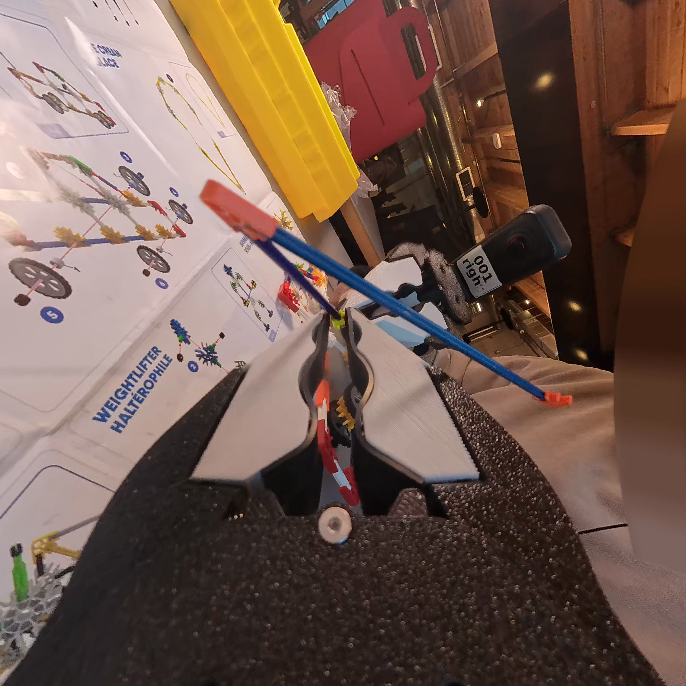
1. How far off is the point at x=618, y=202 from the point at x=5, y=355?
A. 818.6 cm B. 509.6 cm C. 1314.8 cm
B
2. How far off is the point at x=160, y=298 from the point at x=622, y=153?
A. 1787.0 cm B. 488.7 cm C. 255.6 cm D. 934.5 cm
B
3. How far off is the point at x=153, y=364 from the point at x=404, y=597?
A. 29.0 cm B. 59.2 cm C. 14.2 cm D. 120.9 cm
C
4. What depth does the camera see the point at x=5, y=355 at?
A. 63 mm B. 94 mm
B
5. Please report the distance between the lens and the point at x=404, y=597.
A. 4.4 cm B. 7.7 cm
A
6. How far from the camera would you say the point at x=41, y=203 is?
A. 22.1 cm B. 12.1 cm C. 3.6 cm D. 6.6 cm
B
